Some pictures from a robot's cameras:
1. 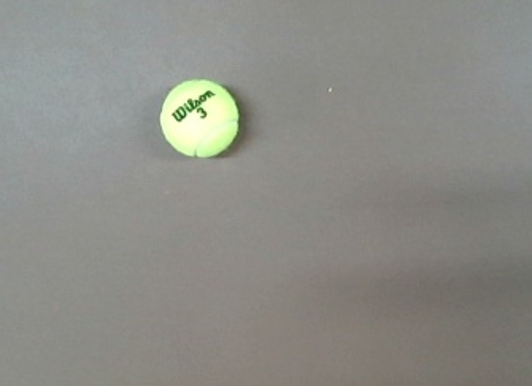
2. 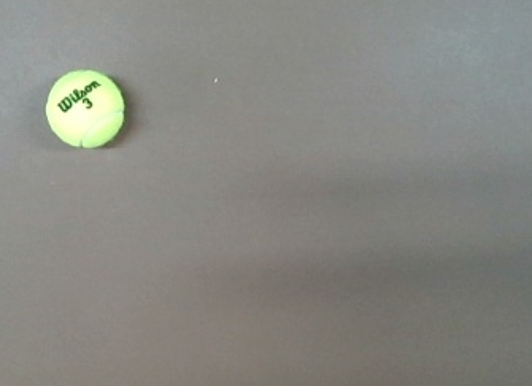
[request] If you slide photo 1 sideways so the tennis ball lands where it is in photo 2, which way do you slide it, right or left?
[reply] Left
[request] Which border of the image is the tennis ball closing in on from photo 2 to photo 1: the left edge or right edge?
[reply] Right edge
